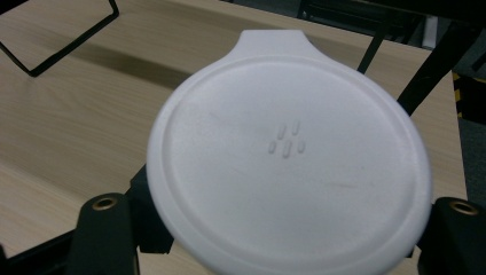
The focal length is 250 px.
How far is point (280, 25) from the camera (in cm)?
48.1
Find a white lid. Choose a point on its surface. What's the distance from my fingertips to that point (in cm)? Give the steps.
Where the fingertips would meet: at (262, 151), depth ≈ 11.2 cm
White lid: at (289, 169), depth ≈ 6.7 cm
Ahead = object depth - fingertip depth = 6.7 - 11.2 = -4.5 cm
Right of the fingertips ≈ 0.4 cm
Down from the fingertips ≈ 0.2 cm
Straight-line distance = √(ahead² + right² + down²) = √((-4.5)² + 0.4² + 0.2²) = 4.5 cm
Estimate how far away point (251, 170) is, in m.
0.07
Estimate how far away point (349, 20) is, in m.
1.12
